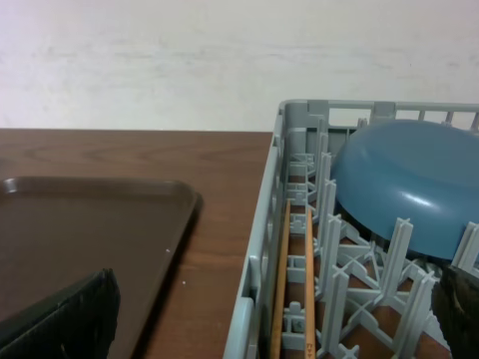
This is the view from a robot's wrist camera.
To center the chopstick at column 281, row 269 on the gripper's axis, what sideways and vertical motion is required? Right 0.009 m and down 0.128 m
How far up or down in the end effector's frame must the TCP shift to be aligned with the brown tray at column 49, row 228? Down 0.137 m
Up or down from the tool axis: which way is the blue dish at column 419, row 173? Down
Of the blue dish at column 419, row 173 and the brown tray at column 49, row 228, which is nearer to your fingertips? The blue dish
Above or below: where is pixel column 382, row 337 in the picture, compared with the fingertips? Below
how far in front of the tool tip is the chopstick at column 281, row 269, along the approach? 0.162 m
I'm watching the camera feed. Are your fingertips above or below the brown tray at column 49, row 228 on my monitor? Below
